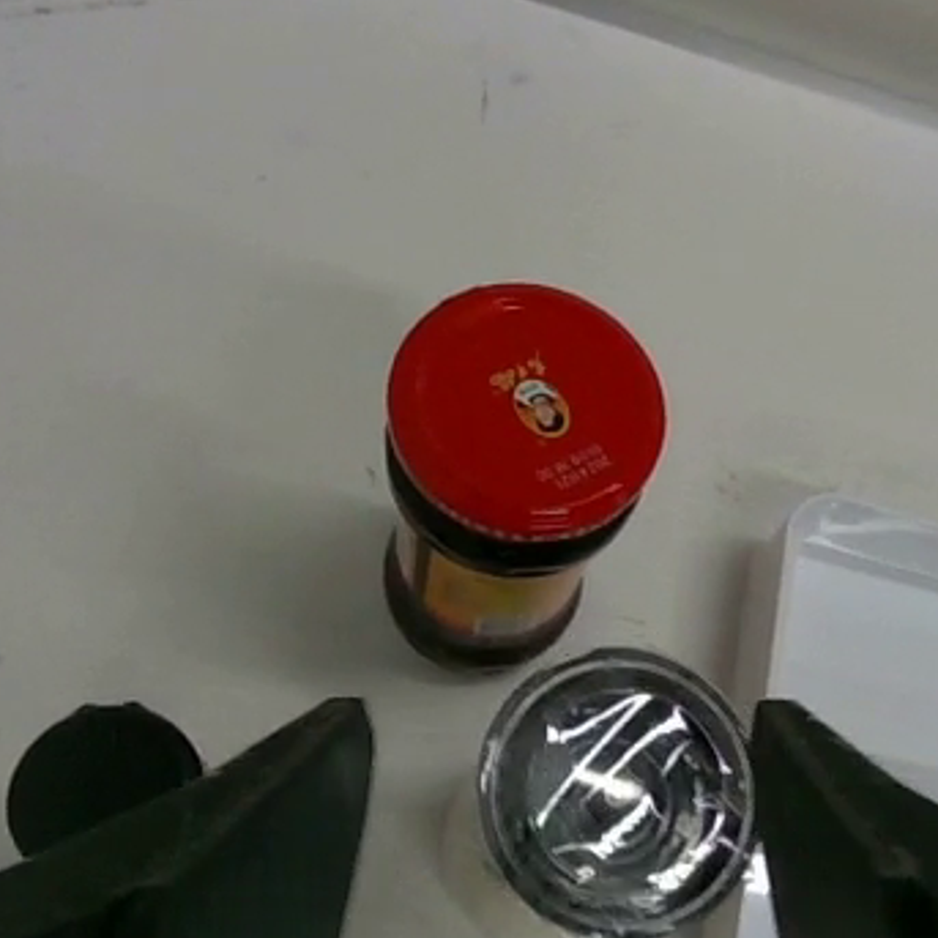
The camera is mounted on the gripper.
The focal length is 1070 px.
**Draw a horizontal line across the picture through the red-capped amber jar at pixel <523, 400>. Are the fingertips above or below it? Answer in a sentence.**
In the picture, the fingertips are below the red-capped amber jar at pixel <523, 400>.

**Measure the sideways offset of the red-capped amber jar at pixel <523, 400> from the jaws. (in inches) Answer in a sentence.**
To line the gripper up with the red-capped amber jar at pixel <523, 400>, it needs to move 0.4 inches left.

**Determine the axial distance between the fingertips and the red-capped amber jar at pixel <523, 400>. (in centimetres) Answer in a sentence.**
Measured along the approach axis, the fingertips are short of the red-capped amber jar at pixel <523, 400> by 11.3 centimetres.

